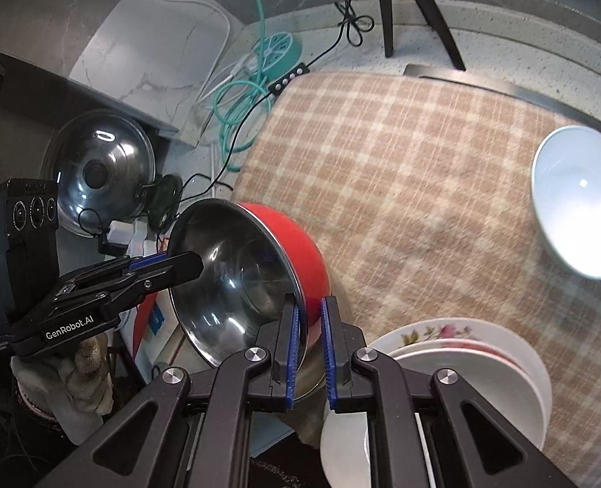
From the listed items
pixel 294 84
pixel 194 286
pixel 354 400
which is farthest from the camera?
pixel 294 84

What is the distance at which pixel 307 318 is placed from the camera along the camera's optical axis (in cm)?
11.0

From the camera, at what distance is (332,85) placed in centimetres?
29.6

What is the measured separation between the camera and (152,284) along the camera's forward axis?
144 millimetres

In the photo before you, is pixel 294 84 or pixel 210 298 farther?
pixel 294 84

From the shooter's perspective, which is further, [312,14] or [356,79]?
[312,14]

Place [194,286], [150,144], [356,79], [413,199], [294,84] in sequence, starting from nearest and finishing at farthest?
[194,286] → [413,199] → [356,79] → [294,84] → [150,144]

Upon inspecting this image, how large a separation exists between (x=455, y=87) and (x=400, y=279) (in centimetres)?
21.3

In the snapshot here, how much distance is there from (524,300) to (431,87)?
0.231 m

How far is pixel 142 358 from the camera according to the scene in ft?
1.503

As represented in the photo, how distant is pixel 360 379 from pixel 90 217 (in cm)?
58.4

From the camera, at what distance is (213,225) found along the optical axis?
16.1 cm

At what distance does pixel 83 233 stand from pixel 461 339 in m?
0.689

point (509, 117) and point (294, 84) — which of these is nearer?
point (509, 117)

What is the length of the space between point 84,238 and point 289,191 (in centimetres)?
67.7

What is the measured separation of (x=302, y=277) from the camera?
0.112m

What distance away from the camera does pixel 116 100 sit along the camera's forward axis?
34.3cm

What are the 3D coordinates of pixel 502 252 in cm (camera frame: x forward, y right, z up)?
(17.1, 16.5, -0.9)

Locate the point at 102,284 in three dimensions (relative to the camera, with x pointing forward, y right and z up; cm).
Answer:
(12.6, -12.0, -2.6)

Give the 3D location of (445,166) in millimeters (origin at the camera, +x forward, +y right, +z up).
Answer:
(209, 133, 70)

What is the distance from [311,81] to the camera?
0.318 meters

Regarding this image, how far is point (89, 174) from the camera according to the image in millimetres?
428
